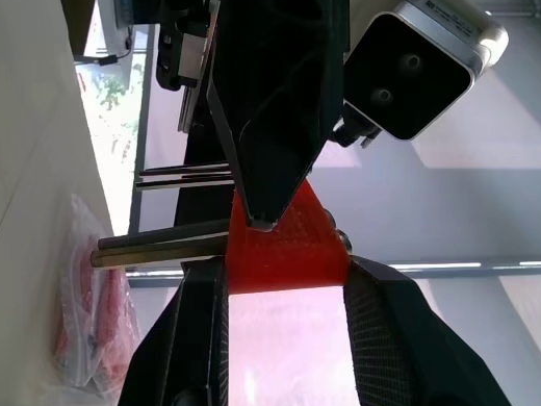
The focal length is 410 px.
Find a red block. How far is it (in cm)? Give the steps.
Pixel: (288, 249)
Edge pixels: (228, 240), (337, 231)
Size in the image = √((337 − 228)² + (240 − 231)²) = 109 px
Real size ≈ 2.7 cm
Distance from the camera = focal length × real size ÷ size in the image = 410 × 2.7 ÷ 109 = 10.2 cm
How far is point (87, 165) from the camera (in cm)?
59.9
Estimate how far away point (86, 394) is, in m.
0.46
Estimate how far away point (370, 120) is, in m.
0.16
